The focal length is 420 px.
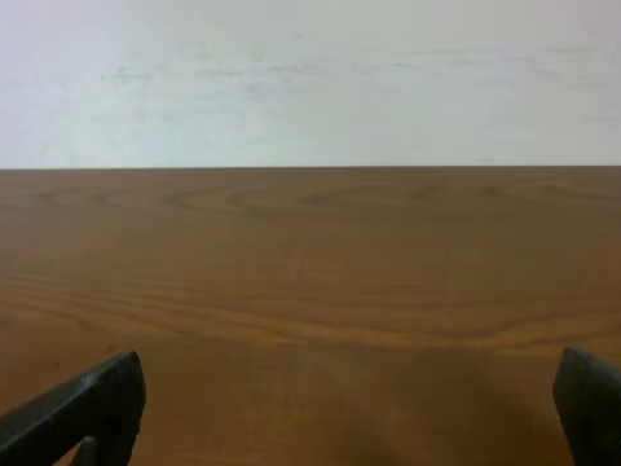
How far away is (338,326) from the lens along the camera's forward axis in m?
0.343

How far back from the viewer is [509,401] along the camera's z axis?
0.264m

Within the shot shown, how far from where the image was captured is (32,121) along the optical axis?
27.33 inches

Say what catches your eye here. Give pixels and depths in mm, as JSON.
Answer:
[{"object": "white wall", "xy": [349, 78], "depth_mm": 551}]

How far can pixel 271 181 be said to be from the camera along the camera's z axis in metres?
0.599

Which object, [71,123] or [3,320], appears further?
[71,123]

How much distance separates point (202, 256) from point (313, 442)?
0.248 m

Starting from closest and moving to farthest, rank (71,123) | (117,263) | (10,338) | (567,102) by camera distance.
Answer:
(10,338) → (117,263) → (567,102) → (71,123)

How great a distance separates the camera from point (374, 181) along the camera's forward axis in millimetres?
566

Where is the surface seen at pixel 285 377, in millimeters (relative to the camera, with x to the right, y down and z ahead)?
(-17, 104, 305)

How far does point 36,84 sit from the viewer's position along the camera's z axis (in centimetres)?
66.0

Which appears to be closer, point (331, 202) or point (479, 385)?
point (479, 385)

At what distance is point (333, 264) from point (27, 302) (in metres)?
0.292

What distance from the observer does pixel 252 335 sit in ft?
1.134

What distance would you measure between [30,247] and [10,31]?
0.340 meters

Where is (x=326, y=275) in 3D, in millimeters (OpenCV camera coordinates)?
(17, 40, 402)

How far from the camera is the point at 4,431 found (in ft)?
0.215

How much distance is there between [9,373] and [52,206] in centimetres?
32.2
